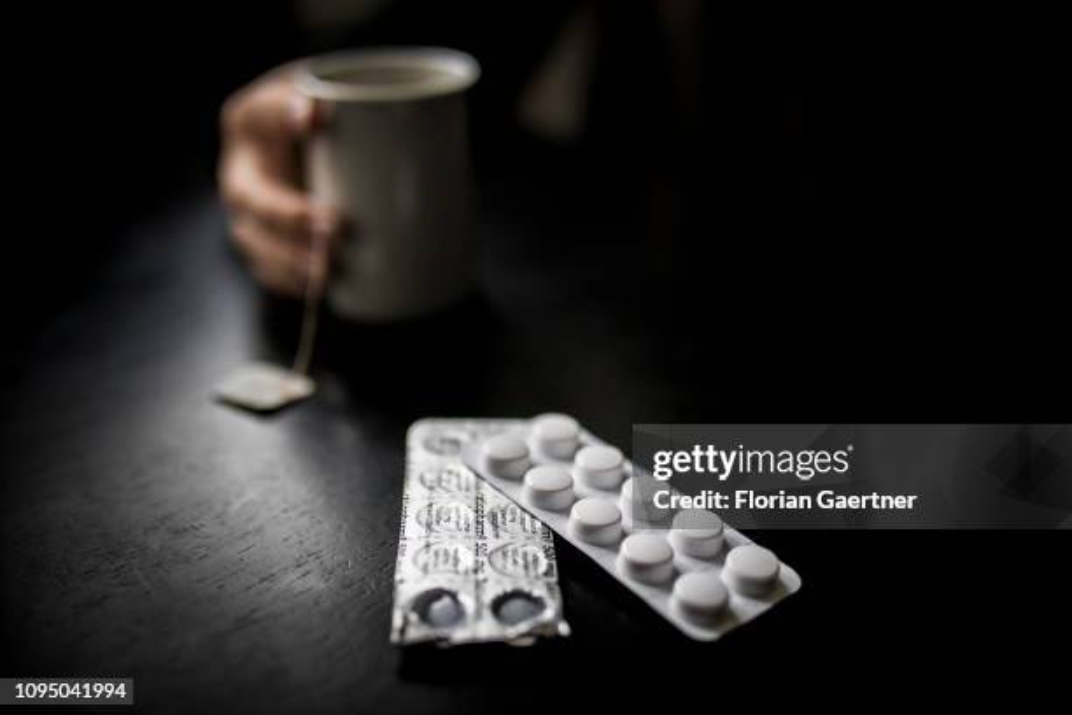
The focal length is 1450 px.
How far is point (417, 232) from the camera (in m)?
0.497
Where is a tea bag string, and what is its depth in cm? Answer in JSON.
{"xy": [312, 300], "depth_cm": 51.5}
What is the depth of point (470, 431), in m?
0.437
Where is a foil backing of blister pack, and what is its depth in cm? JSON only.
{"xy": [468, 552], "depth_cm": 38.6}
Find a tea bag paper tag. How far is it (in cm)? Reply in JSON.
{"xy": [263, 388], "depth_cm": 47.9}
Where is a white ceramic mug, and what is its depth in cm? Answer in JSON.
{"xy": [396, 177], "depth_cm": 48.8}
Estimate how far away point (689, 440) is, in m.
0.446
